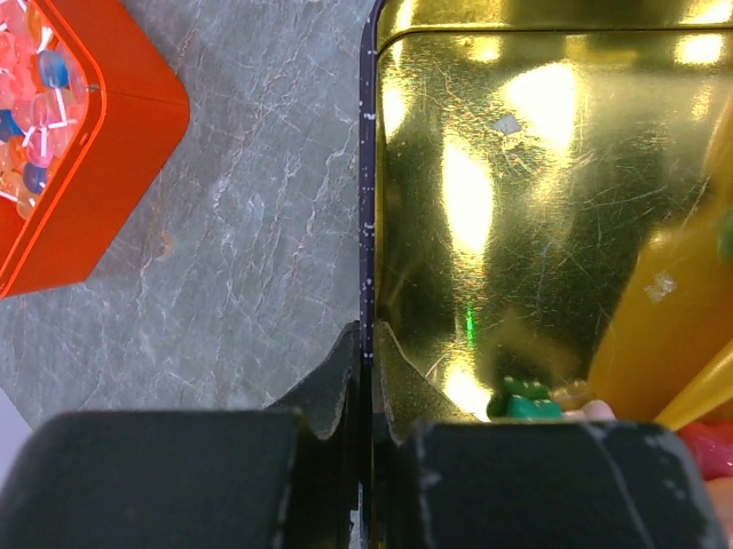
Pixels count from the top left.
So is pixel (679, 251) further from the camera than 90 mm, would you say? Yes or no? Yes.
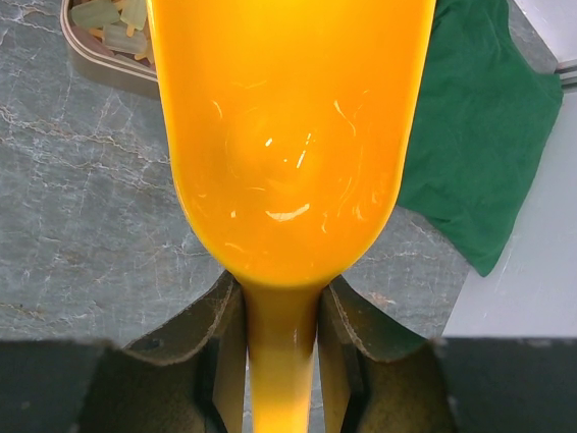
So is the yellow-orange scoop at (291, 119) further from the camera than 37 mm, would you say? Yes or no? Yes.
